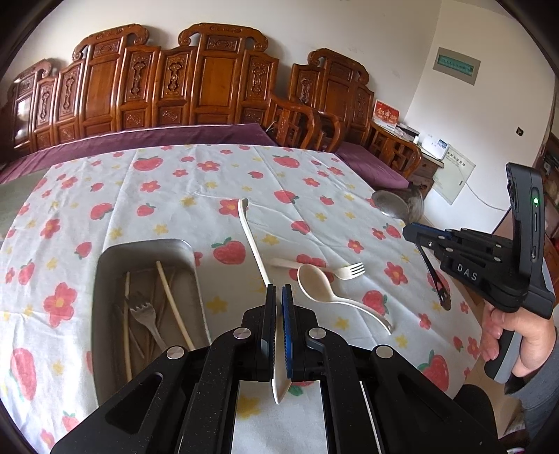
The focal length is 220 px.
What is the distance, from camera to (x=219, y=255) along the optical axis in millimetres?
302

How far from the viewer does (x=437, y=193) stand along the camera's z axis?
145.1 centimetres

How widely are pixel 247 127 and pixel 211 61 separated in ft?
1.55

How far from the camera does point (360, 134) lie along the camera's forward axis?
4.692ft

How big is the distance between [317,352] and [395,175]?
1282mm

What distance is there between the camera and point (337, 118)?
0.78 metres

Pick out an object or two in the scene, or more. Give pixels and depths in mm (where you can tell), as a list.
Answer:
- metal tray (101, 279): 177 mm
- cream fork (346, 271): 332 mm
- cream plastic spoon (252, 241)
- strawberry-print cloth (195, 196): 385 mm
- metal fork (145, 314): 191 mm

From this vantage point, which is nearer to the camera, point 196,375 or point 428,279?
point 196,375

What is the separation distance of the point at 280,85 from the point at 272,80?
0.09 metres

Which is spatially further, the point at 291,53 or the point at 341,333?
the point at 291,53

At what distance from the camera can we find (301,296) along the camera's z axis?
0.28 metres

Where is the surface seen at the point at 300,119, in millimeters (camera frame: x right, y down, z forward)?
(94, -524, 853)

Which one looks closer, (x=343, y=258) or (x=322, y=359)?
(x=322, y=359)

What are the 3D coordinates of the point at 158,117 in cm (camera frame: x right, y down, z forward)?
(-66.6, -66.3, 91.3)

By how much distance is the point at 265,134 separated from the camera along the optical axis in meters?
1.04

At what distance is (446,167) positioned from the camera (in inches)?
51.28

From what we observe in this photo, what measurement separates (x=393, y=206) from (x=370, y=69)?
166.3 centimetres

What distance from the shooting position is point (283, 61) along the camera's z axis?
3.300 feet
